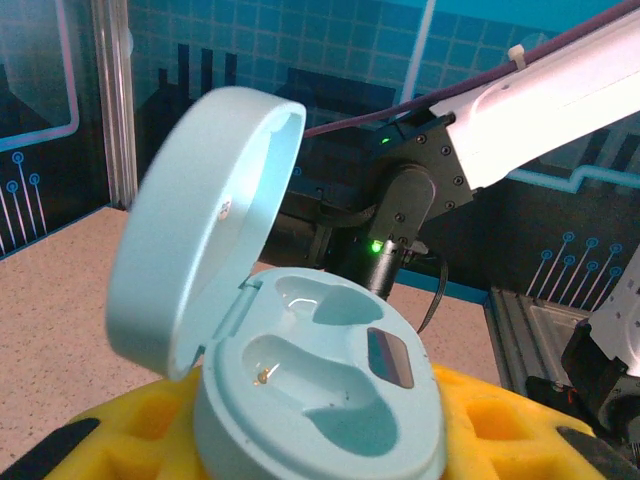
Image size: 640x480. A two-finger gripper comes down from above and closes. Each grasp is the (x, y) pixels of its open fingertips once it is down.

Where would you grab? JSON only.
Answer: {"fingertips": [[422, 288], [449, 297]]}

